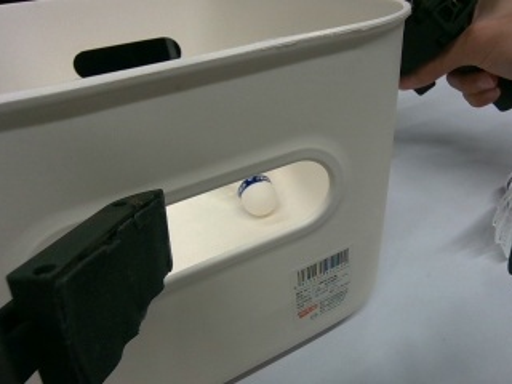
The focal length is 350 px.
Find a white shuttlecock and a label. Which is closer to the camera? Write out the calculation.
White shuttlecock: pixel (256, 192), depth ≈ 26.0 cm
Label: pixel (320, 279), depth ≈ 15.4 cm
Depths: 15.4 < 26.0
Closer to the camera: label
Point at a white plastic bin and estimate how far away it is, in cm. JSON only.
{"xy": [271, 103], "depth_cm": 10.1}
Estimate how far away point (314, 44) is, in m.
0.10
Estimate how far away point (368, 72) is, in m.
0.12
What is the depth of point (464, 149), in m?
0.32
